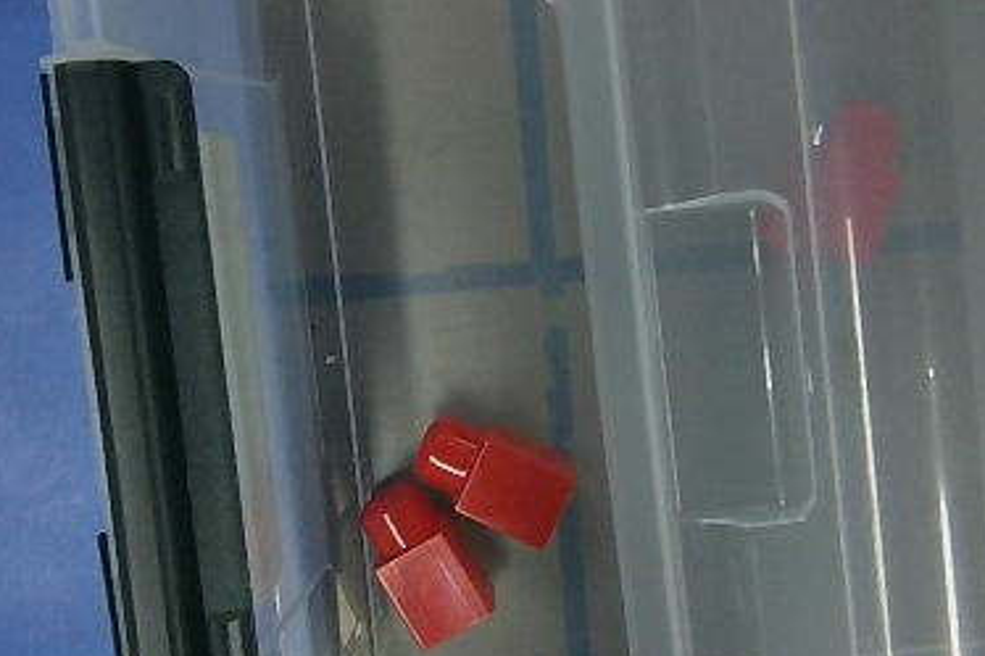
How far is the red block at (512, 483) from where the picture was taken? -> Approximately 44.0cm.
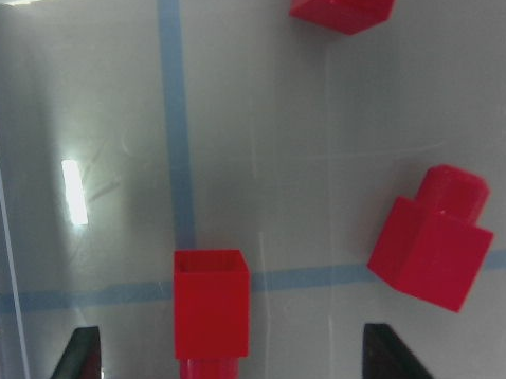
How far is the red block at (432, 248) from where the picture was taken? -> Approximately 19.8cm.
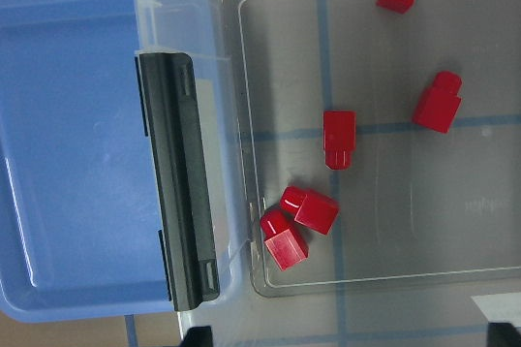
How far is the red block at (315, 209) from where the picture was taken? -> Approximately 43.9cm.
